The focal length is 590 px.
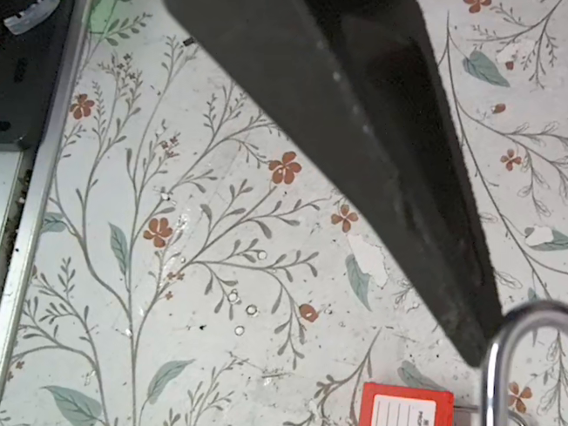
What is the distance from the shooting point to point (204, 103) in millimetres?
381

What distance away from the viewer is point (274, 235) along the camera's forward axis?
342mm

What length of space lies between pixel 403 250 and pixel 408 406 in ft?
0.640

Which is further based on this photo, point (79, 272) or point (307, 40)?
point (79, 272)

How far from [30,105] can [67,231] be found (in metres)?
0.075

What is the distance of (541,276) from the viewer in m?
0.301

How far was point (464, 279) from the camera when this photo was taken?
107mm

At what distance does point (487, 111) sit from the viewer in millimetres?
342

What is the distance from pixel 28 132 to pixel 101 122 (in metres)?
0.038

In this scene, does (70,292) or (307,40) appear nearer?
(307,40)

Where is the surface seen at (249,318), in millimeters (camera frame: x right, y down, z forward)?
(-15, 54, 328)

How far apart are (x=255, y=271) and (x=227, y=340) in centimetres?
3.8

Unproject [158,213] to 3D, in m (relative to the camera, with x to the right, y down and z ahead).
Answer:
(-0.066, 0.001, 0.361)

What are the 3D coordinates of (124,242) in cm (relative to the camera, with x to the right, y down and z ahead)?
(-8.4, 1.6, 35.9)

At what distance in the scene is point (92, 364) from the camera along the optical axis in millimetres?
337

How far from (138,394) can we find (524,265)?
214mm

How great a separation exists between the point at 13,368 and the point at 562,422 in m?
0.287

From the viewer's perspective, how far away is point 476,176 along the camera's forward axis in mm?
329

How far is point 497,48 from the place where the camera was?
0.356 metres

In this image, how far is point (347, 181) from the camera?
9.8cm
